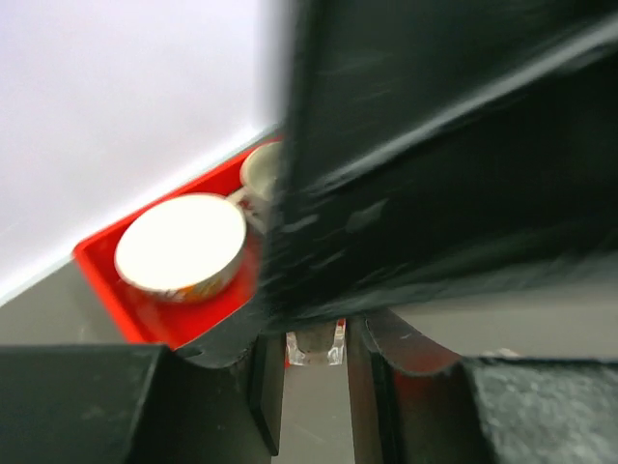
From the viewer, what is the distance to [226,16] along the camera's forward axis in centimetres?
62.2

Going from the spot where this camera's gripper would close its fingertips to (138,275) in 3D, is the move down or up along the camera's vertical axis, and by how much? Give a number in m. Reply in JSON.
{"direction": "down", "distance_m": 0.029}

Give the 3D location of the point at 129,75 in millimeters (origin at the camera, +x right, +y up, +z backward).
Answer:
(-267, 227, -542)

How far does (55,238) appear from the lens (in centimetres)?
55.9

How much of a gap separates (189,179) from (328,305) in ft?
2.264

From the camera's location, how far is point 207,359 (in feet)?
0.224

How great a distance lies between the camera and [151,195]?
0.657 metres

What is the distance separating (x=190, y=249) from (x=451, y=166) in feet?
1.427

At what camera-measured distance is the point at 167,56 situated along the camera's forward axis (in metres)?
0.573

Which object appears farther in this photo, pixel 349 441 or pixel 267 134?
pixel 267 134

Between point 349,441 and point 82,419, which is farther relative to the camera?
point 349,441

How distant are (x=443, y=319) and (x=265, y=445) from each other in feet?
1.334

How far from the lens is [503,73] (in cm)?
4.8

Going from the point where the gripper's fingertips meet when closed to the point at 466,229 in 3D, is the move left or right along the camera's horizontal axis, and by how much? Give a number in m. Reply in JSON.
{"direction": "right", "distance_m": 0.022}

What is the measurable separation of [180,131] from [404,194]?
0.662 metres

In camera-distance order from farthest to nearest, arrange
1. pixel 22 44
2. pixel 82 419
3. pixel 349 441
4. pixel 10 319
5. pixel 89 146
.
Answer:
pixel 89 146 → pixel 10 319 → pixel 22 44 → pixel 349 441 → pixel 82 419

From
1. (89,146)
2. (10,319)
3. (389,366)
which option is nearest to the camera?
(389,366)

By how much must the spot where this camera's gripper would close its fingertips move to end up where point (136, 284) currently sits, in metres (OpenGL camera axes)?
(-0.197, -0.039, -0.266)

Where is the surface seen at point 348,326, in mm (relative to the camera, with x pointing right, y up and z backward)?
(10, -28, -112)

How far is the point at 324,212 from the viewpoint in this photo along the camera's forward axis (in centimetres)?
6.2

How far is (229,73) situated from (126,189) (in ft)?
0.889

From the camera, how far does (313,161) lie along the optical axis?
5.9 cm

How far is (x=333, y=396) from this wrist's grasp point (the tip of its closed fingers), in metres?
0.291

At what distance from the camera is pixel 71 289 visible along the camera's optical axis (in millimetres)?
515

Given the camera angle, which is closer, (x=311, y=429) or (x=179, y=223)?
(x=311, y=429)

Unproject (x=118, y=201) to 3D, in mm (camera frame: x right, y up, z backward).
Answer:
(-321, 51, -614)

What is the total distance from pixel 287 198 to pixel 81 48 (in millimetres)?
562
